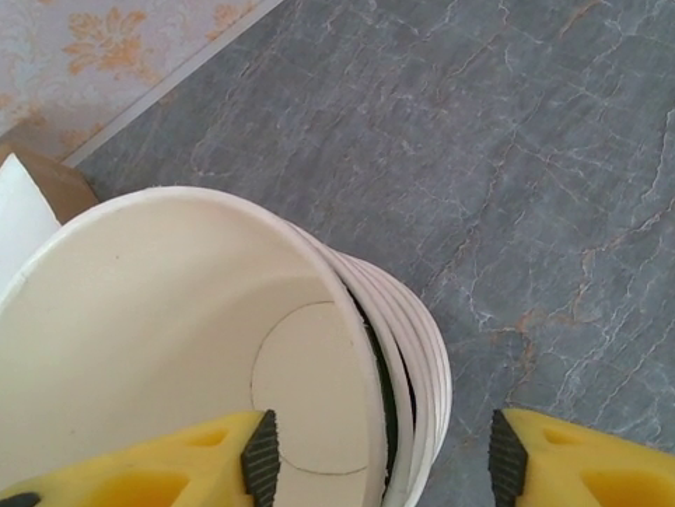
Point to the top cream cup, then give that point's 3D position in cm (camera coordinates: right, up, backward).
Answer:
(137, 359), at (-5.3, -2.8, -15.2)

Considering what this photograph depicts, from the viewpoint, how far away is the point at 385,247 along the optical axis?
0.313 m

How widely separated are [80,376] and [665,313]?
0.259 m

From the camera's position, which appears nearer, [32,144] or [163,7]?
[163,7]

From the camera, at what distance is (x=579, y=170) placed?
28.8cm

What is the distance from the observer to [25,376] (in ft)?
0.415

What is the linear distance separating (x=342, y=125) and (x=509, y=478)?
27.8cm

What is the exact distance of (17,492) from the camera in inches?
2.72

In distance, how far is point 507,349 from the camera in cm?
28.4

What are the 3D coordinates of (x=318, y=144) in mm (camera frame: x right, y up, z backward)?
(-11, 67, -337)

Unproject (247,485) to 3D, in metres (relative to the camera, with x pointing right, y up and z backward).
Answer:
(-0.013, -0.033, -0.079)

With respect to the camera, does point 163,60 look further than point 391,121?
Yes

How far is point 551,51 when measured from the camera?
11.94 inches

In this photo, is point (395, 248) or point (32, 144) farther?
point (32, 144)

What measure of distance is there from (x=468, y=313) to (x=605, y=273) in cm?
7.4

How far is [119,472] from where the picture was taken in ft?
0.241

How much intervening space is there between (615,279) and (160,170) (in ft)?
0.940

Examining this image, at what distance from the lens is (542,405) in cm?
27.4
